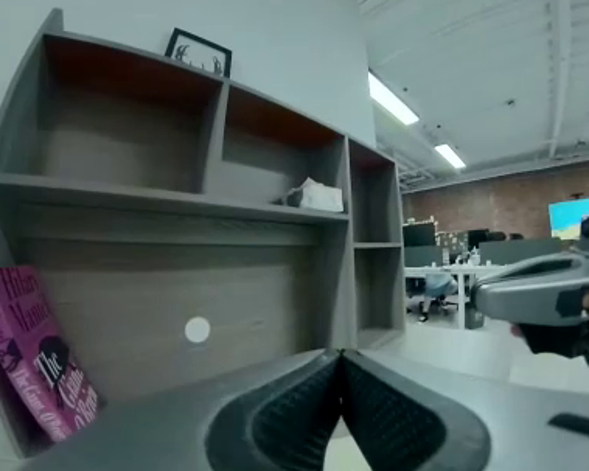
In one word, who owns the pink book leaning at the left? Unknown
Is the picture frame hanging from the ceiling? No, it is sitting on top of the shelf unit.
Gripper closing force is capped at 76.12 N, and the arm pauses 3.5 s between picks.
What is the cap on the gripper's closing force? 76.12 N
Please identify which of point <494, 177> and the point at <320, 198> is nearest the camera. point at <320, 198>
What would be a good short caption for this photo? Gripper facing a grey shelf in an office
